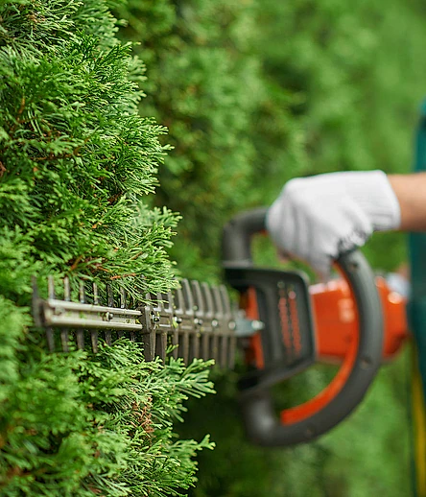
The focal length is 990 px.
### The hedge trimmer — how wide is it in reality?
A. 94 mm B. 157 mm C. 262 mm
C. 262 mm

### Compare the depth of the hedge trimmer and the metal blade bar at (144, 323); which is closer to the camera?
A. the metal blade bar B. the hedge trimmer
A. the metal blade bar

### 60 mm of clearance, enough for the white work glove?
A. Yes B. No
B. No

### What depth does the camera see the glove cuff at?
A. 2025 mm B. 1118 mm
B. 1118 mm

